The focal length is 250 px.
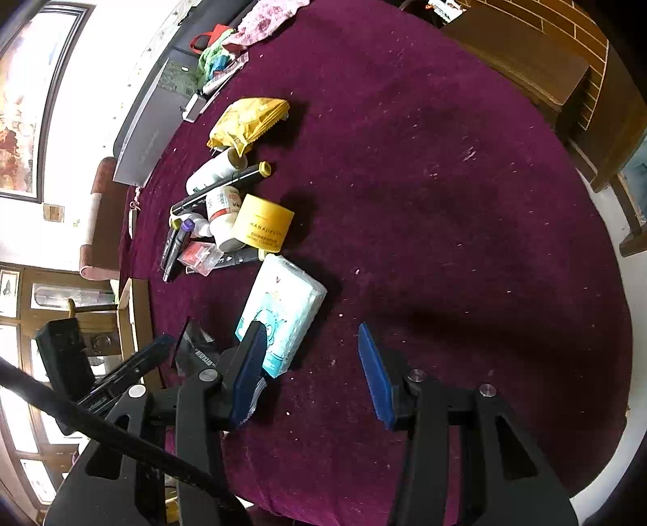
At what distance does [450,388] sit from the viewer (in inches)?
2.81

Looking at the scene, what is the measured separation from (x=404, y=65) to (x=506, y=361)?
20.7 centimetres

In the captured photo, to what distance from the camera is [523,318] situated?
3.50 inches

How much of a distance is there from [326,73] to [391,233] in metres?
0.17

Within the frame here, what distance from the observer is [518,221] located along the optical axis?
3.69 inches

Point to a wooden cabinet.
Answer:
(526, 61)

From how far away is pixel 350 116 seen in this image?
6.39 inches

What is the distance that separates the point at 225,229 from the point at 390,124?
154mm

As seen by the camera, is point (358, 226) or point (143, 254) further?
point (143, 254)

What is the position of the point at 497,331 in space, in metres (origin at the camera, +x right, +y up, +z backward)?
(0.091, -0.031, -0.097)

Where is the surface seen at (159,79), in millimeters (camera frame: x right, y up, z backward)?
(-289, 354, -300)

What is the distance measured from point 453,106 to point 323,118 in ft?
0.34

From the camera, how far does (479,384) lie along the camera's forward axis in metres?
0.10

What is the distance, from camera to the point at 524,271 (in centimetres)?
9.1

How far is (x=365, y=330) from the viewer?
107 millimetres

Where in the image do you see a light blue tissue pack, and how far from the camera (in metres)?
(283, 308), 0.164 metres

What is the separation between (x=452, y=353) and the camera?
11.1 cm

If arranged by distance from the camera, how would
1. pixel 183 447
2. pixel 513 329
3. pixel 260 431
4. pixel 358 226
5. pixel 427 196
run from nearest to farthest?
pixel 183 447, pixel 513 329, pixel 427 196, pixel 358 226, pixel 260 431

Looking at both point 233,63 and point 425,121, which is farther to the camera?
point 233,63
